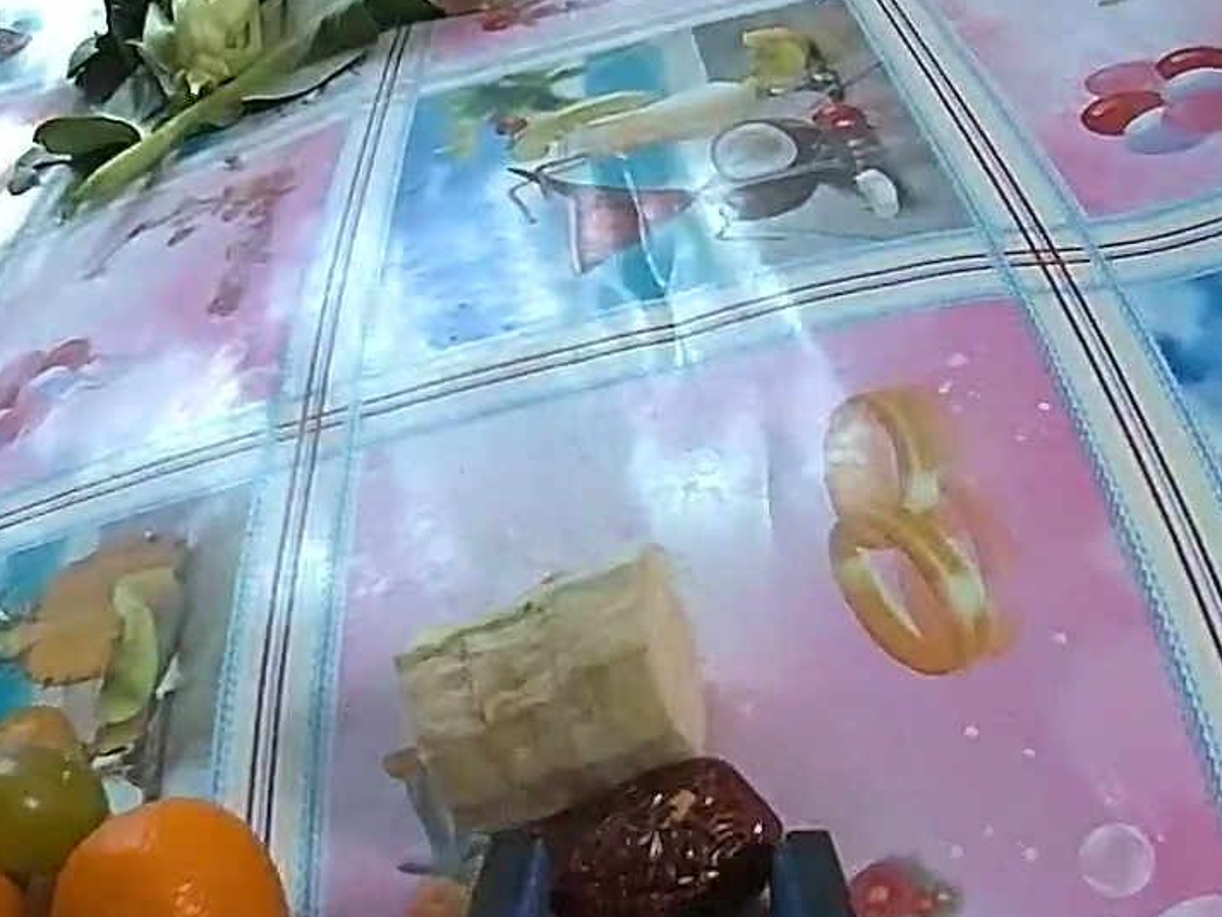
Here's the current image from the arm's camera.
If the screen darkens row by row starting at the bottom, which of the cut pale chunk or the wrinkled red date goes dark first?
The wrinkled red date.

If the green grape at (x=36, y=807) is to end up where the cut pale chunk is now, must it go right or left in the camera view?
Right.

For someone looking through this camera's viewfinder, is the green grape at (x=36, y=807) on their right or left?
Left.

